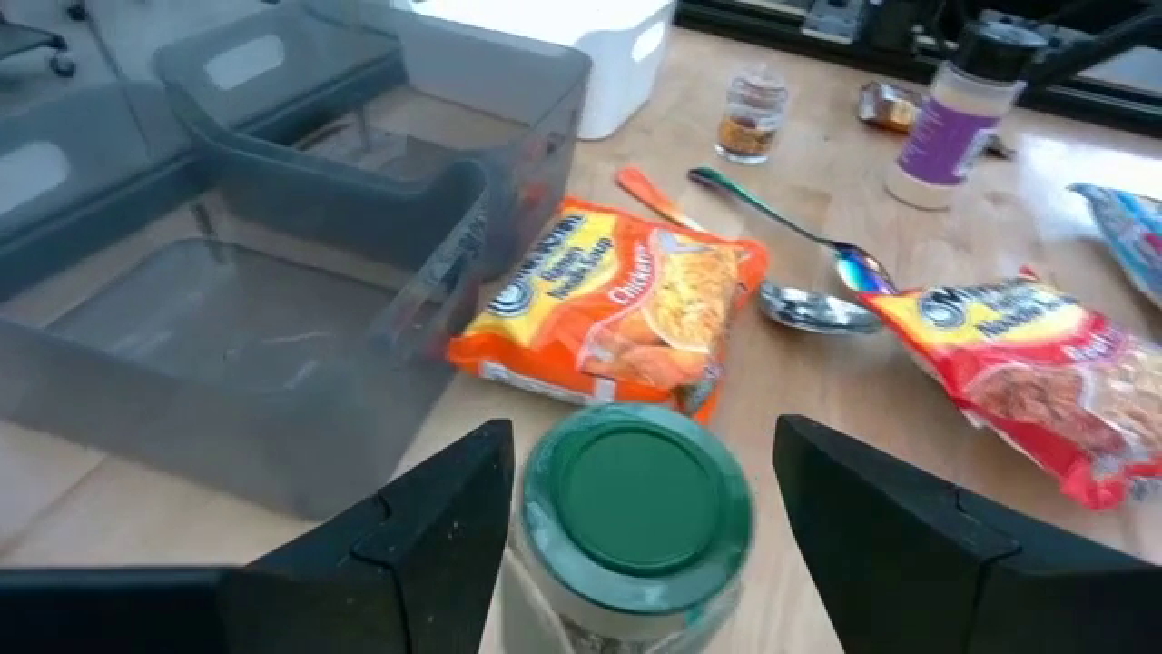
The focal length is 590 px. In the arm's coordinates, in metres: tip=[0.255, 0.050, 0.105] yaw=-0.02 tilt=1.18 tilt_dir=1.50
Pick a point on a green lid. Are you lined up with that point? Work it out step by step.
Green lid: pixel (636, 511)
Spot straight below the gripper: (637, 445)
Gap right in the image ≈ -0.001 m
Gap up in the image ≈ -0.013 m
Image right, in the arm's axes = (cos(yaw), sin(yaw)) = (cos(-0.02), sin(-0.02)) = (1.000, -0.020)
Image up, in the arm's axes = (-sin(yaw), cos(yaw)) = (0.020, 1.000)
Move = gap right * image right + gap up * image up = -0.001 * (1.000, -0.020) + (-0.013) * (0.020, 1.000) = (-0.001, -0.013) m
Target = tip + move = (0.255, 0.050) + (-0.001, -0.013) = (0.254, 0.037) m
Length of the move = sqrt((-0.001)^2 + (-0.013)^2) = 0.013 m
Lined up (within 0.02 m)? 0.013 < 0.02, so yes
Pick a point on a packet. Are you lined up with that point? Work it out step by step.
Packet: pixel (600, 329)
Spot straight below the gripper: (637, 445)
Gap right in the image ≈ 0.003 m
Gap up in the image ≈ 0.105 m
Image right, in the arm's axes = (cos(yaw), sin(yaw)) = (cos(-0.02), sin(-0.02)) = (1.000, -0.020)
Image up, in the arm's axes = (-sin(yaw), cos(yaw)) = (0.020, 1.000)
Move = gap right * image right + gap up * image up = 0.003 * (1.000, -0.020) + 0.105 * (0.020, 1.000) = (0.005, 0.105) m
Target = tip + move = (0.255, 0.050) + (0.005, 0.105) = (0.260, 0.155) m
Length of the move = sqrt(0.005^2 + 0.105^2) = 0.105 m
Lined up (within 0.02 m)? 0.105 >= 0.02, so no
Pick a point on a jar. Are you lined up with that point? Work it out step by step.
Jar: pixel (756, 91)
Spot straight below the gripper: (637, 445)
Gap right in the image ≈ 0.111 m
Gap up in the image ≈ 0.340 m
Image right, in the arm's axes = (cos(yaw), sin(yaw)) = (cos(-0.02), sin(-0.02)) = (1.000, -0.020)
Image up, in the arm's axes = (-sin(yaw), cos(yaw)) = (0.020, 1.000)
Move = gap right * image right + gap up * image up = 0.111 * (1.000, -0.020) + 0.340 * (0.020, 1.000) = (0.118, 0.338) m
Target = tip + move = (0.255, 0.050) + (0.118, 0.338) = (0.373, 0.388) m
Length of the move = sqrt(0.118^2 + 0.338^2) = 0.358 m
Lined up (within 0.02 m)? 0.358 >= 0.02, so no
